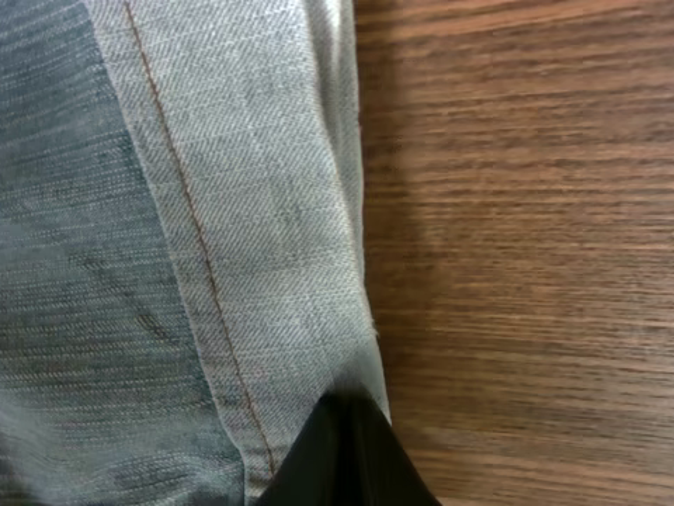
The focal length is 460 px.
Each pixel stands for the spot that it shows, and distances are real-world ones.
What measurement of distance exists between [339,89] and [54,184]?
80mm

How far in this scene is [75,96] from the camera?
0.108 metres

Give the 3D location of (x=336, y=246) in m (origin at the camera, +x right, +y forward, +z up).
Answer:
(0.000, 0.099, 0.001)

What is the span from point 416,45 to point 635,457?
89mm

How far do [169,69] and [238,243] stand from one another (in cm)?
4.0

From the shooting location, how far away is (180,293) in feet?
0.382

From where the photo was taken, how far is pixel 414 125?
0.082 meters

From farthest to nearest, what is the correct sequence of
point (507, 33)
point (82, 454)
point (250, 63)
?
point (82, 454), point (250, 63), point (507, 33)

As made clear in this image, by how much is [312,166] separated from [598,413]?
76 millimetres

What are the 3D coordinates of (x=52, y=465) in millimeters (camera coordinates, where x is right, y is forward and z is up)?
(-93, 151, -70)

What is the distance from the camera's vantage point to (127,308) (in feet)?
0.406

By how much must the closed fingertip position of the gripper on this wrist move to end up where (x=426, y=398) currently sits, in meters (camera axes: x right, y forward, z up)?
(0.016, 0.002, 0.004)

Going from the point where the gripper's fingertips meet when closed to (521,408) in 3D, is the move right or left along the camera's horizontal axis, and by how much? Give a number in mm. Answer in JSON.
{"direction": "right", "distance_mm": 34}

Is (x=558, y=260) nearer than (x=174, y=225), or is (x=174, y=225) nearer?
(x=558, y=260)

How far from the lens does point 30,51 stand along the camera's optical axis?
0.360ft

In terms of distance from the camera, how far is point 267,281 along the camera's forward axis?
109mm

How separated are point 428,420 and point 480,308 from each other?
2.9 cm

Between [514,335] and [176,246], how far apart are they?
0.262 feet

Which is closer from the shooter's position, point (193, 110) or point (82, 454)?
point (193, 110)

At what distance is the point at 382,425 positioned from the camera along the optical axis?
0.077 meters

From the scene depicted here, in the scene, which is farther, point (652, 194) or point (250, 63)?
point (250, 63)

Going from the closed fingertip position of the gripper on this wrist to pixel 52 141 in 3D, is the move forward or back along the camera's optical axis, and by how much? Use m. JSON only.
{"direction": "forward", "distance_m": 0.020}

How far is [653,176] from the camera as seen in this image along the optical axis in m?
0.073

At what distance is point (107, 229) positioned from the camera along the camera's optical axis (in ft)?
0.385

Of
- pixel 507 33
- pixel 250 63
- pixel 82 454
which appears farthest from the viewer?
pixel 82 454

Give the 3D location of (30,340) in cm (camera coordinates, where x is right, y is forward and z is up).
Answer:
(-9.1, 13.8, -2.6)

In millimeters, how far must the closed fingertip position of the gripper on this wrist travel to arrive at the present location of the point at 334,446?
24
